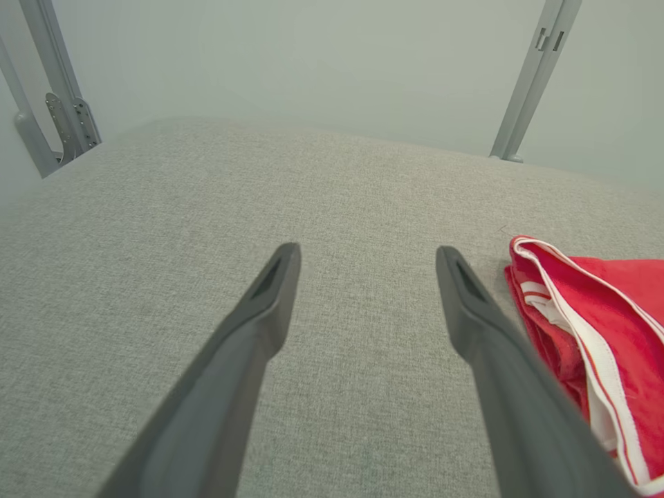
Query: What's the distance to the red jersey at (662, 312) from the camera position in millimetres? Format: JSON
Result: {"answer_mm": 200}
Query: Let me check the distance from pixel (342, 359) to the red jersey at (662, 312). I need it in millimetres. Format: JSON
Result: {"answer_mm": 211}
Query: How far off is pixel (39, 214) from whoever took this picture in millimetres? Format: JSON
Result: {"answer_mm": 287}
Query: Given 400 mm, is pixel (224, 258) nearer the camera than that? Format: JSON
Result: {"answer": true}
